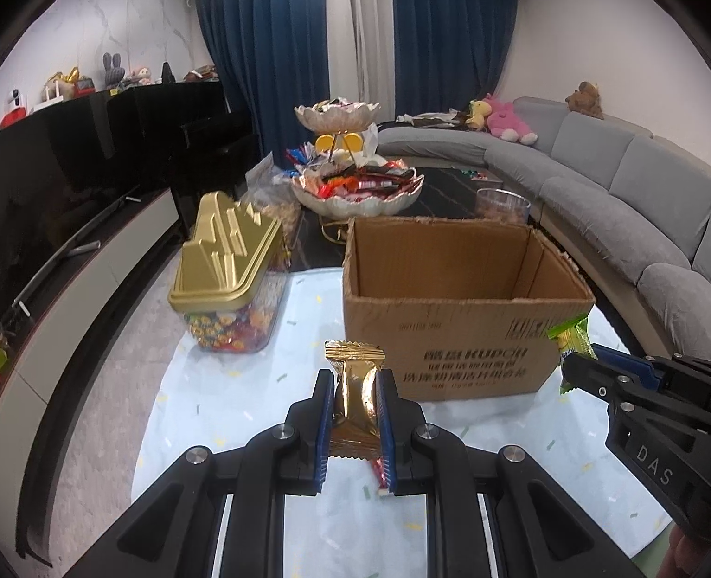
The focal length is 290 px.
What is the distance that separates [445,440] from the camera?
0.231ft

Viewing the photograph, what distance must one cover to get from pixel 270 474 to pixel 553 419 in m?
0.336

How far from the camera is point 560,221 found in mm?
1028

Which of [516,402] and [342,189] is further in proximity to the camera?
[342,189]

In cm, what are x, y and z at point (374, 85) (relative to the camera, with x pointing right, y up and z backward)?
(17.2, 184.7, -209.6)

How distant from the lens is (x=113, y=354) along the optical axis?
0.870 meters

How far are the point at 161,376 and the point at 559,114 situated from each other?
2896mm

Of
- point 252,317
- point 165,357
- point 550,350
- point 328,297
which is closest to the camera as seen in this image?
point 550,350

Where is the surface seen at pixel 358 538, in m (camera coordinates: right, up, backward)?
(0.003, -0.220, -0.181)

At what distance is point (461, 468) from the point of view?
0.194 ft

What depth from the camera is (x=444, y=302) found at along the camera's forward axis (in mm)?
198

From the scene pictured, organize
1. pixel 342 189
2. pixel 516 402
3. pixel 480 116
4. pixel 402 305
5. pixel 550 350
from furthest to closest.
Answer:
pixel 480 116, pixel 342 189, pixel 516 402, pixel 550 350, pixel 402 305

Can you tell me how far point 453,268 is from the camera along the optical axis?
34.7 centimetres

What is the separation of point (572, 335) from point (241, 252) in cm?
34.9

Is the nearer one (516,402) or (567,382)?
(567,382)

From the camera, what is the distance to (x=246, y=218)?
0.371 metres

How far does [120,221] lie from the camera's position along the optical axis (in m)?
1.041

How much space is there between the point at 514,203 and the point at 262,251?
0.425m

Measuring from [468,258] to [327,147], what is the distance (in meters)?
1.129

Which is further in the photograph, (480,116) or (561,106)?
(480,116)

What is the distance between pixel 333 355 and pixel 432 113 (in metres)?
2.456

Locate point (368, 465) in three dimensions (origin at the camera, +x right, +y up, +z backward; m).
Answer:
(0.013, -0.171, -0.240)

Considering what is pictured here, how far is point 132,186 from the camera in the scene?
49.52 inches
